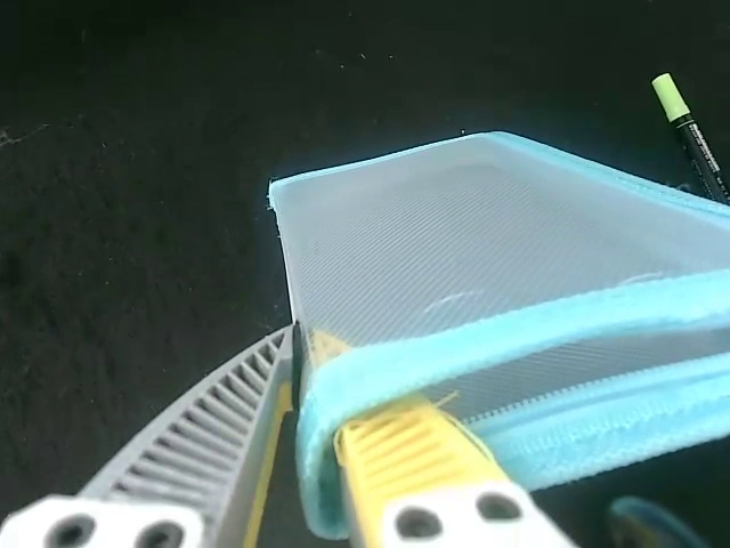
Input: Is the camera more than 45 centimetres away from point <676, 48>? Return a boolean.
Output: false
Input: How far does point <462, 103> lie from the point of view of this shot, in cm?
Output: Looks like 30.0 centimetres.
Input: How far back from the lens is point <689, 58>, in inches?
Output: Somewhere near 11.5 inches.
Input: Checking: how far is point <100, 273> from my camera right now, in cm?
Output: 30.2 centimetres, roughly.
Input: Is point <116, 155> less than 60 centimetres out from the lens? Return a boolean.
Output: true
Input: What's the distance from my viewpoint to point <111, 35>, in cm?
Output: It's 32.8 centimetres away.
